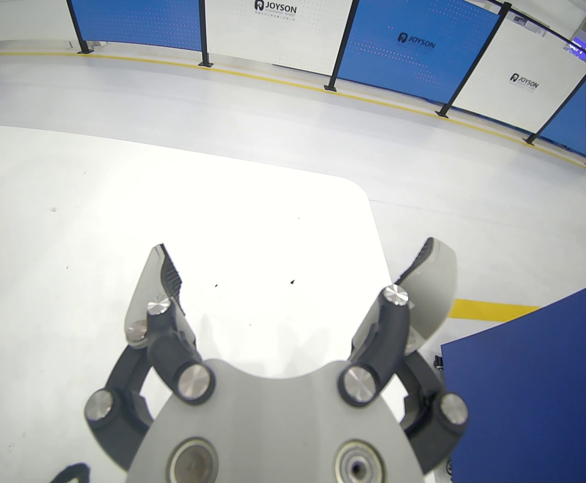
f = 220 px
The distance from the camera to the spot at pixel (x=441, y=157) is 185.4 centimeters.
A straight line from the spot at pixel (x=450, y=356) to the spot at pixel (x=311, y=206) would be 94.3 centimeters long.
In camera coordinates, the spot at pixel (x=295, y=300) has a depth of 26.4 centimeters.
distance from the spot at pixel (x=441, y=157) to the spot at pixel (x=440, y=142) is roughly 32.0 centimeters
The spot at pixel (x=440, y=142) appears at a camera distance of 203.7 centimeters.
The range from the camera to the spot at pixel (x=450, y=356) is 83.1 centimeters.
